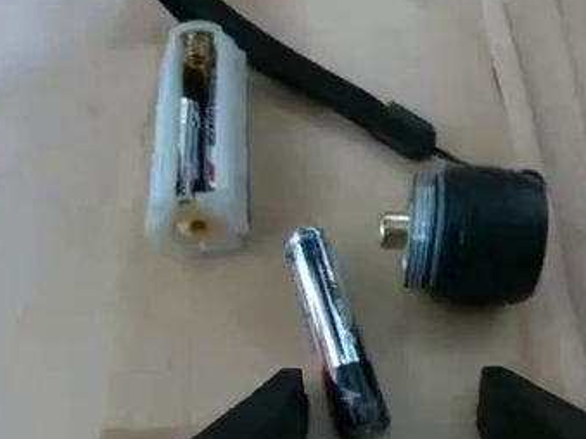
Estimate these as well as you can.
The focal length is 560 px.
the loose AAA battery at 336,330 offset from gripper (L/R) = left: 11mm
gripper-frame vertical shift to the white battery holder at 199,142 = up: 46mm
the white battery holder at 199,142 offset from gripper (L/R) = left: 40mm
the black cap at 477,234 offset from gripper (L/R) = right: 13mm
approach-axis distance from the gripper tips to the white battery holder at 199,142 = 24mm
